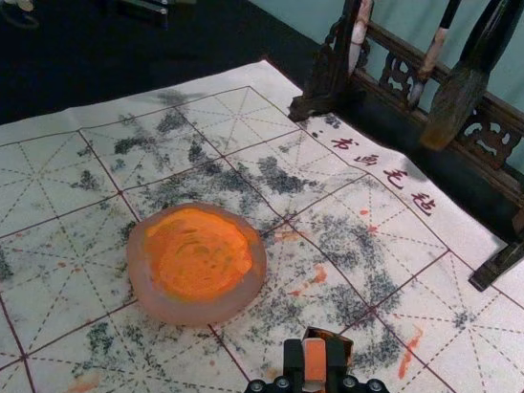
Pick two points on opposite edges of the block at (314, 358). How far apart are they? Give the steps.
Actual span ≈ 2.1 cm
Edge pixels: (314, 337), (315, 391)
Apparent span = √((315 - 314)² + (391 - 337)²) = 54 px
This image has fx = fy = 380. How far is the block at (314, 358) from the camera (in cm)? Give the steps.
Depth = focal length × actual span / apparent span = 380 × 2.1 / 54 = 14.8 cm
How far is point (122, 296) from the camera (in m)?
0.25
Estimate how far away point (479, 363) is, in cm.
24.9
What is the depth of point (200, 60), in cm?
47.7
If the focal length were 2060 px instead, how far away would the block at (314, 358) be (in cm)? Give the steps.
Depth = focal length × actual span / apparent span = 2060 × 2.1 / 54 = 80.1 cm
